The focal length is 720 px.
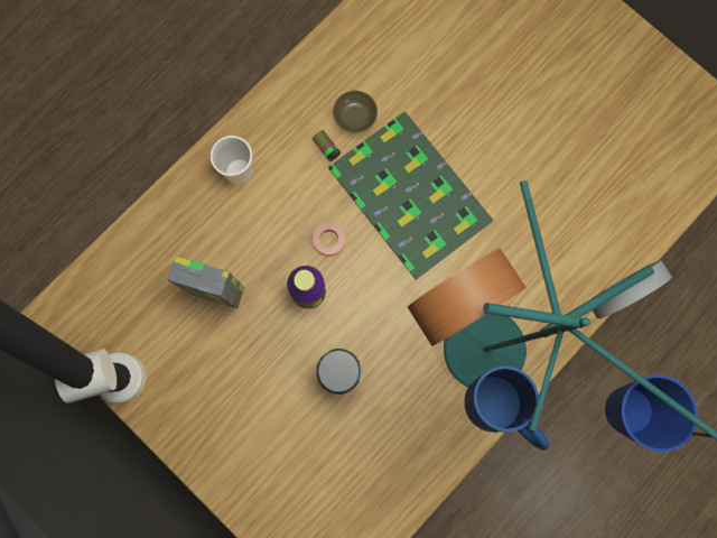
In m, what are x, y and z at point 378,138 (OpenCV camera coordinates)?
(0.034, -0.227, 1.257)

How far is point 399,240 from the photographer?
4.029 feet

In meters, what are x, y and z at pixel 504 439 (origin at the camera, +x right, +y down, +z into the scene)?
(0.390, 0.455, 1.931)

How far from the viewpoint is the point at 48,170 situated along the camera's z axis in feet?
6.651

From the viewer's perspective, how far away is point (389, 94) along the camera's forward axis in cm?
128.1

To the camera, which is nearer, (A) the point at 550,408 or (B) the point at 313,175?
(B) the point at 313,175

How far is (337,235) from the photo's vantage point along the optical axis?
122.8 cm

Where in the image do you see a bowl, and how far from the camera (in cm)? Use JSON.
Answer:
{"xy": [355, 111], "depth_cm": 127.0}

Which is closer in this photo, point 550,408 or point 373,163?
point 373,163

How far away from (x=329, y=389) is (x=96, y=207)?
3.999 ft

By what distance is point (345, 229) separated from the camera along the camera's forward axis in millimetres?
1239

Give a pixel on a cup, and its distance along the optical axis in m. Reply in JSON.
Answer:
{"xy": [233, 159], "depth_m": 1.246}

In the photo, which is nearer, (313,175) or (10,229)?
(313,175)

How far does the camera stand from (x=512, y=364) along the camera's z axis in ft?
3.914

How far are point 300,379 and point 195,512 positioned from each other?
0.305m

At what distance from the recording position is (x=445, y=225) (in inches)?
48.57

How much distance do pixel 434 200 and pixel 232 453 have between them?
1.773ft

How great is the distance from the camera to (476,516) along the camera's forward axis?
1.897 meters

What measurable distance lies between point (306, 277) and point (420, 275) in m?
0.225
